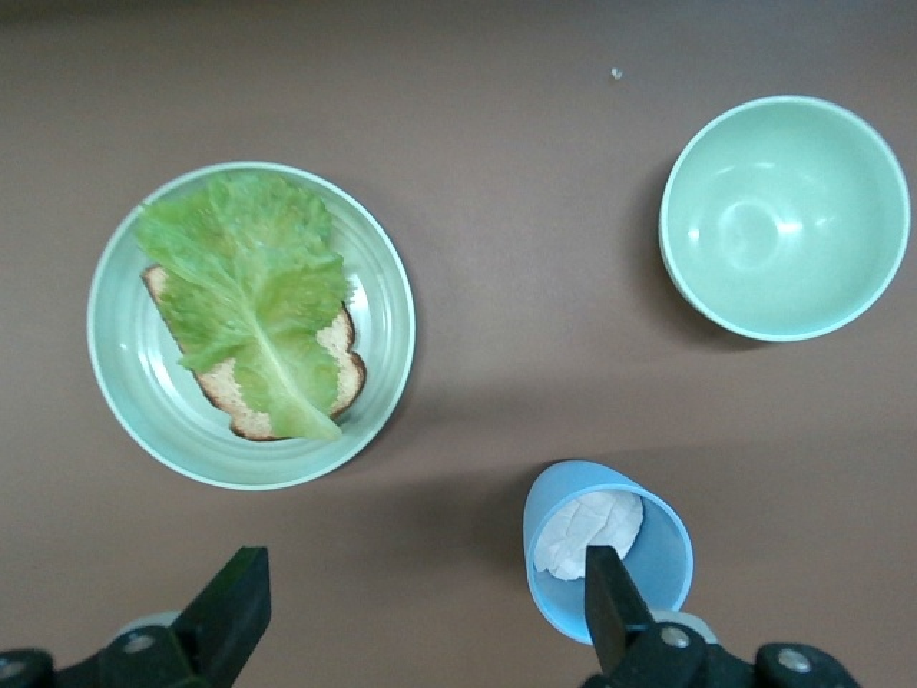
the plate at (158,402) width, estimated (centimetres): 19.8
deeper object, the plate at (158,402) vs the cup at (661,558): plate
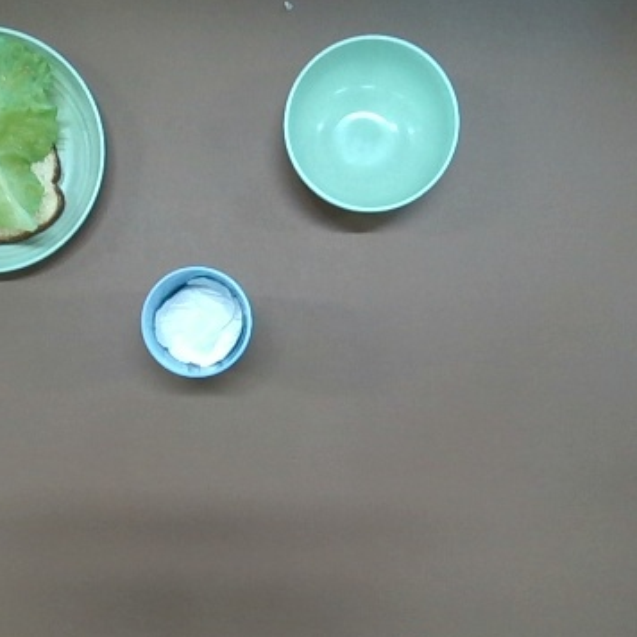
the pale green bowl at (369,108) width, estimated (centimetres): 13.4
